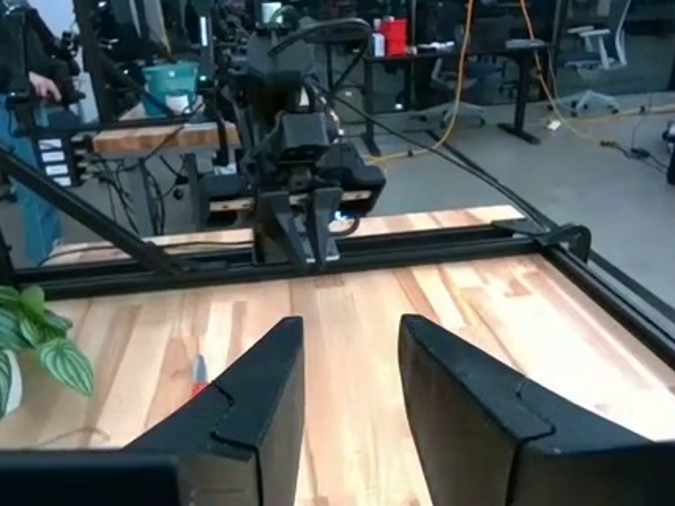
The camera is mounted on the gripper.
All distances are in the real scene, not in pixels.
Straight-line distance, the point at (x=11, y=404) to the point at (x=466, y=346): twenty inches.
The distance from the camera to the point at (x=589, y=96) comes out to two hundred three inches.
The point at (x=264, y=66) is at a depth of nineteen inches.
Between the point at (x=464, y=300) and the point at (x=420, y=305), the distance is two inches.
